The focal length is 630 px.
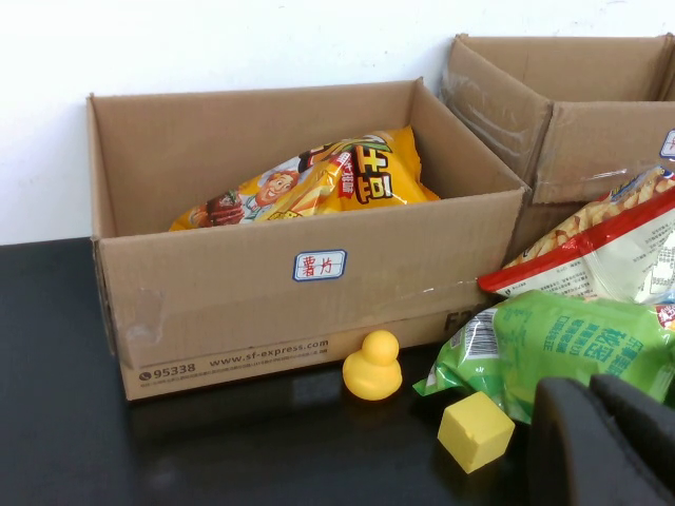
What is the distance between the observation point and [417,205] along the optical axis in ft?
1.505

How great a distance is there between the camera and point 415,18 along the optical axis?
61.7 centimetres

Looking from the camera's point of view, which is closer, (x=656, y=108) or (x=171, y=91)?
(x=656, y=108)

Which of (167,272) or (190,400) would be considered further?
(190,400)

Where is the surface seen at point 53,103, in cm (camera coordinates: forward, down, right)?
(56.0, -13.8, -24.4)

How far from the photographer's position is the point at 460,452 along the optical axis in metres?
0.463

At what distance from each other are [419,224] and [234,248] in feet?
0.450

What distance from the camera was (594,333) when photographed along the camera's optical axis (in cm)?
42.3

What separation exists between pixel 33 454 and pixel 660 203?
47.1cm

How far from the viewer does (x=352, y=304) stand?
0.498 metres

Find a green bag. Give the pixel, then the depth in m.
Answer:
[558,353], 0.434 m

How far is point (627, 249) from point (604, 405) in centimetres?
40.0

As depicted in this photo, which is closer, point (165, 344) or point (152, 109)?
point (165, 344)

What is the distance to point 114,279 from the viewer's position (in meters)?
0.406

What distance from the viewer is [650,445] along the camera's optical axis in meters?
0.089

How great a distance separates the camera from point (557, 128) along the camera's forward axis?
496 millimetres

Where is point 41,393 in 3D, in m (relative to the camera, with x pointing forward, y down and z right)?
(0.483, 0.100, -0.219)

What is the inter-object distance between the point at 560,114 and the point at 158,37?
13.39 inches
